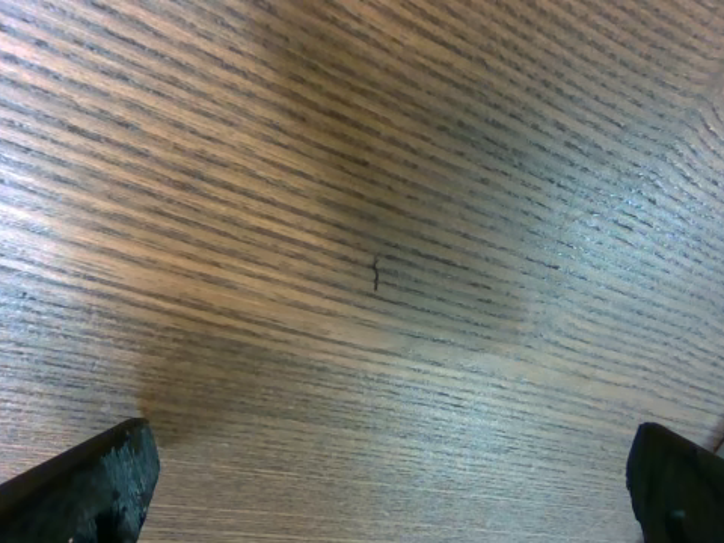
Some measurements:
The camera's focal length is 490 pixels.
Q: At what distance from the camera does pixel (x=640, y=394) appear (cm)? Tell me briefly.
A: That's 12.3 centimeters.
Q: How far off is pixel (x=640, y=394) from pixel (x=151, y=196) (cm)? Tell me briefly.
A: Looks like 12.3 centimeters.
Q: Tell me whether pixel (x=290, y=459) is closer to the camera than pixel (x=151, y=196). (yes/no)
A: No.
Q: What is the Euclidean distance between pixel (x=596, y=190) and pixel (x=533, y=24) (cm)? Tell me briefly.
A: approx 3.4 centimeters
Q: Tell me how far it is between pixel (x=451, y=297) and pixel (x=251, y=340). (in cm) Tell me briefly.
A: Best guess: 4.0 centimeters.
Q: Depth of pixel (x=251, y=340) from the viewer (cm)? Tell me briefly.
A: Roughly 9.6 centimeters from the viewpoint.
